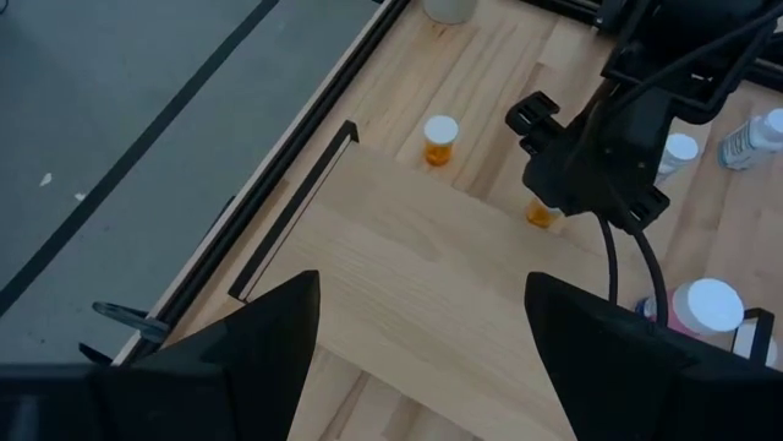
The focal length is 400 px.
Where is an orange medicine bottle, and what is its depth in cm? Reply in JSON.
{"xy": [442, 128], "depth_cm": 52.8}
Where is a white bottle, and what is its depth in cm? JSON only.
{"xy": [749, 146], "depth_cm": 53.0}
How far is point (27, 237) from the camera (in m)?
1.430
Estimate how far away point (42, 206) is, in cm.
147.5
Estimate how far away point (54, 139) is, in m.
1.585
